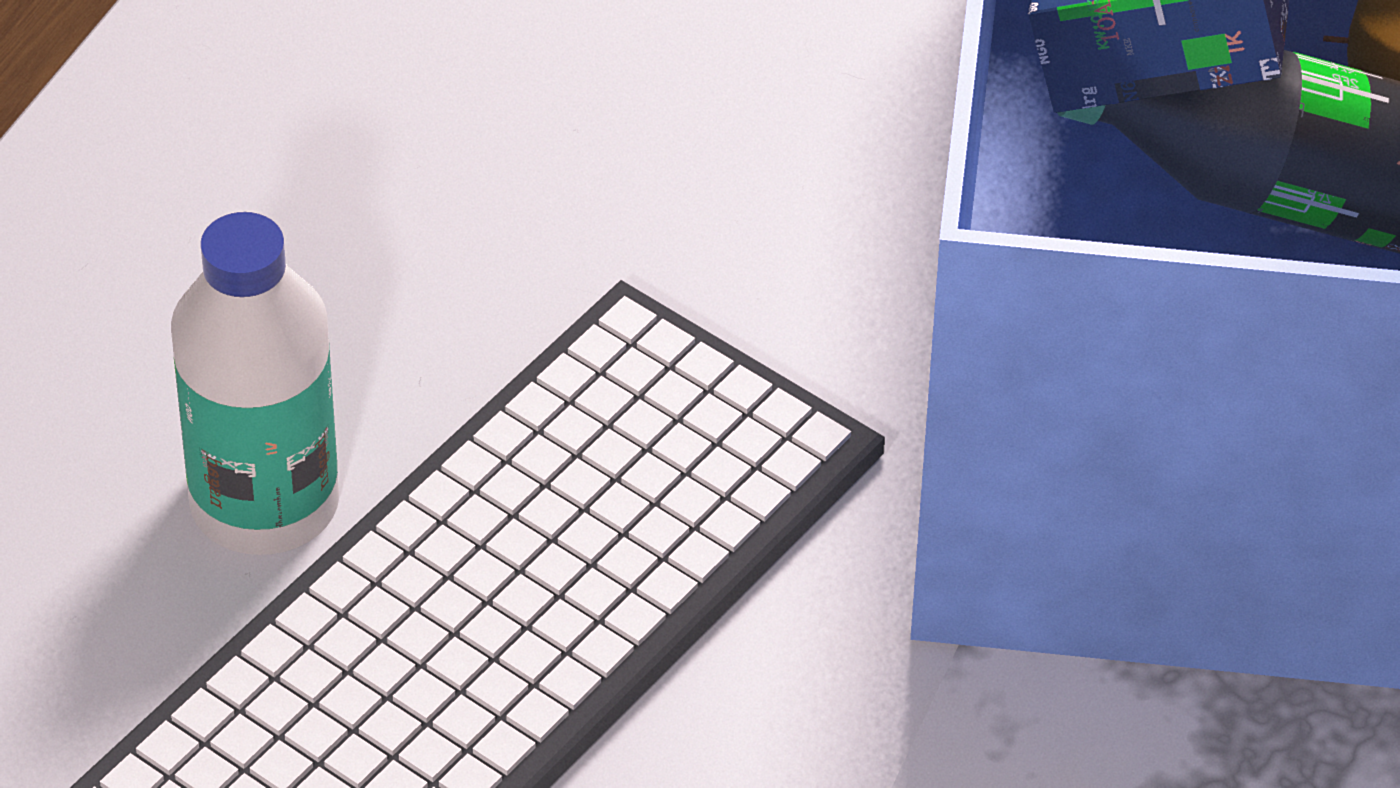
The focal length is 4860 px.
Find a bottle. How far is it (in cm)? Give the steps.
Location: (255, 393)
Edge pixels: (177, 390), (331, 375)
Size in the image = √((331 − 177)² + (390 − 375)²) = 155 px
Actual size ≈ 5.6 cm
Distance = focal length × actual size ÷ size in the image = 4860 × 5.6 ÷ 155 = 175.6 cm
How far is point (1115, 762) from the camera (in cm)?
177.7
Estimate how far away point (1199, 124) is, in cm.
186.0
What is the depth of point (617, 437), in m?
1.85
